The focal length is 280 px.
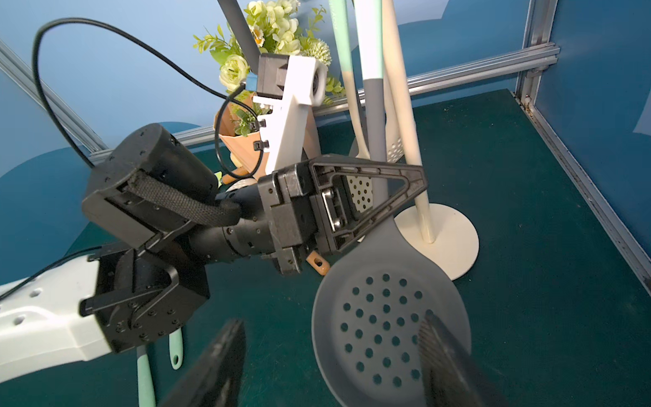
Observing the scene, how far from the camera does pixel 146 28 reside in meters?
0.589

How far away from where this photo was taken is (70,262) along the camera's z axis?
0.769ft

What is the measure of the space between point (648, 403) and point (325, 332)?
1.153ft

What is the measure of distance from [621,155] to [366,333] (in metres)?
0.473

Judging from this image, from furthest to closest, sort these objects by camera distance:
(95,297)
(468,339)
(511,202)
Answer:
(511,202) > (95,297) > (468,339)

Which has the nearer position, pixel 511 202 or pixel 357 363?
pixel 357 363

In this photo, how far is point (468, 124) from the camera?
58.9cm

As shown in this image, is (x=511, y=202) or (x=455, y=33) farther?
(x=455, y=33)

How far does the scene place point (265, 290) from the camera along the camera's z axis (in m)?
0.501

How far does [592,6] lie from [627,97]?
135mm

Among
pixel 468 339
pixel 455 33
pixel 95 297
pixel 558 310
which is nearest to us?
pixel 468 339

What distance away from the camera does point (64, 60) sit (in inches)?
26.03

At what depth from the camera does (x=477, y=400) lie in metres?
0.067

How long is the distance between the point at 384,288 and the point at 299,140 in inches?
4.88

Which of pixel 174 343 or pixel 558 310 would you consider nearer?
pixel 558 310

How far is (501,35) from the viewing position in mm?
537

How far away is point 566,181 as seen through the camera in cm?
45.5

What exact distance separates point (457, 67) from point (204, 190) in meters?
0.590

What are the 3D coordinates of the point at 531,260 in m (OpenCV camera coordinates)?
(0.289, 0.072, 0.405)

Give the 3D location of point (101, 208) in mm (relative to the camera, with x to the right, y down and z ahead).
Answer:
(-156, 2, 195)

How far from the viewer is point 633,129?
0.372m

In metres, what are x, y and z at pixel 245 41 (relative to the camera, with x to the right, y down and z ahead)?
(-0.091, -0.172, 0.302)

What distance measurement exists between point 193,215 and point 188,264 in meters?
0.052
